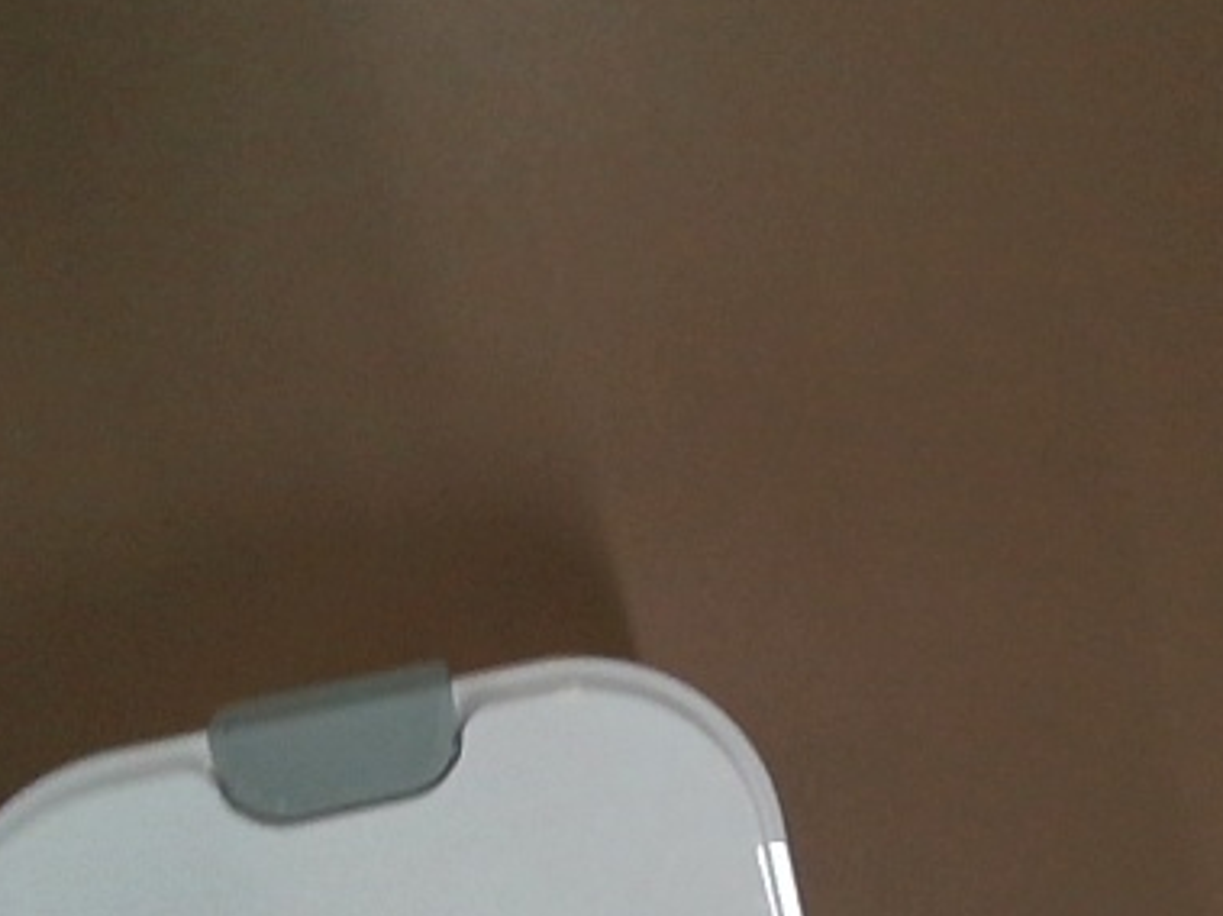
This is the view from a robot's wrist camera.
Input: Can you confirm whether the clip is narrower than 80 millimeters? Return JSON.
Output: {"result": true}
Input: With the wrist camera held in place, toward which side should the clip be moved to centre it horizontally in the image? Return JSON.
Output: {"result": "right"}
